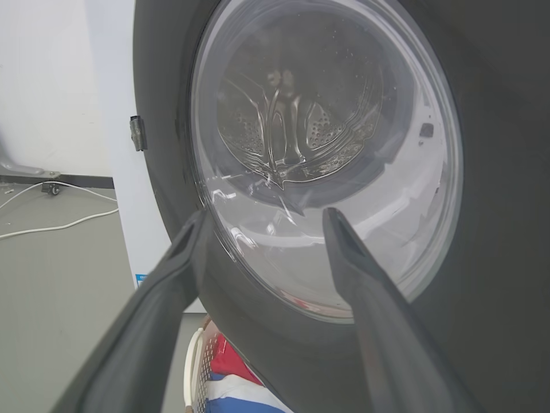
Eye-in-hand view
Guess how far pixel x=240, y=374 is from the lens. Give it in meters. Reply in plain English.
From where the picture was taken, pixel x=240, y=374 is about 0.445m away.
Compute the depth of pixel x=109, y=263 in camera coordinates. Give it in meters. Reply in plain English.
The distance from the camera to pixel x=109, y=263 is 0.784m.
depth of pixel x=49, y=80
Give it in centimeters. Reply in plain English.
Along the camera's viewing axis, pixel x=49, y=80 is 87.6cm out.
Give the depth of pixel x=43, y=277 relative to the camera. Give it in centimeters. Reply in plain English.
The depth of pixel x=43, y=277 is 72.0cm.
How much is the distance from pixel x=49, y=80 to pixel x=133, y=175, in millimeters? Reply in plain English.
The direct distance between pixel x=49, y=80 and pixel x=133, y=175 works out to 748mm.
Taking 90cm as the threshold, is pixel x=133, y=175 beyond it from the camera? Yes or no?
No
